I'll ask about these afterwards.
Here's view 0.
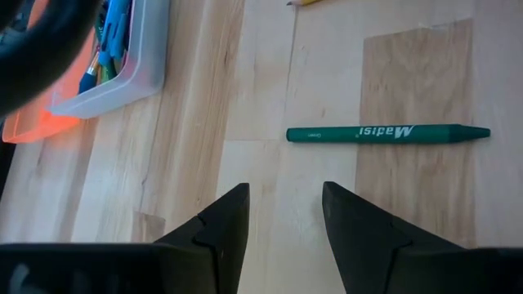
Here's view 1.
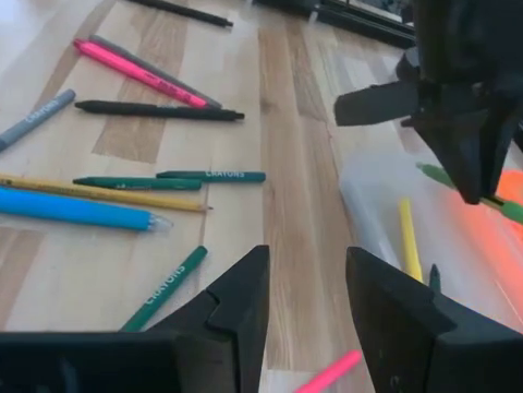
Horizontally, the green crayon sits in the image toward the left.
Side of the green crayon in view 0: right.
